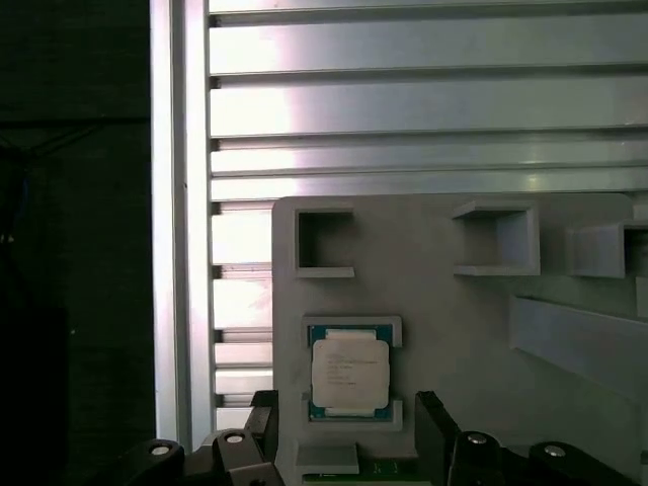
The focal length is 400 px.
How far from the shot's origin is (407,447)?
0.238 m

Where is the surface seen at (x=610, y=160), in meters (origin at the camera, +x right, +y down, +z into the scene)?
(0.178, -0.054, 0.246)

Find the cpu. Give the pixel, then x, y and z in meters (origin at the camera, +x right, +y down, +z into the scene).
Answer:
(349, 378), at (0.016, 0.073, 0.225)

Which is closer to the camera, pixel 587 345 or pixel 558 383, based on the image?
pixel 587 345

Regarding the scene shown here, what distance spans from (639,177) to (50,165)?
4.304ft

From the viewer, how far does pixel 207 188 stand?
0.253 metres

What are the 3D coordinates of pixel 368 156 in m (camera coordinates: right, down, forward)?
(0.029, -0.057, 0.251)

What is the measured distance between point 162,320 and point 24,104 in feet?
4.023

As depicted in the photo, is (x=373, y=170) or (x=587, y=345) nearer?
(x=587, y=345)

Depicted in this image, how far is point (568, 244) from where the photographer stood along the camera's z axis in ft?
0.780

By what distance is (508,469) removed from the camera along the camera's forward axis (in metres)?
0.102

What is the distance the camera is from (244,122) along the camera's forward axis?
25.3 centimetres

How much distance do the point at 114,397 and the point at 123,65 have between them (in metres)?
0.921

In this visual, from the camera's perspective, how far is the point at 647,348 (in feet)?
0.445

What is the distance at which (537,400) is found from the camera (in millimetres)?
238

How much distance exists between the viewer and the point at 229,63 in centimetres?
25.3

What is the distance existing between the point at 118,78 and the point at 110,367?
801 mm
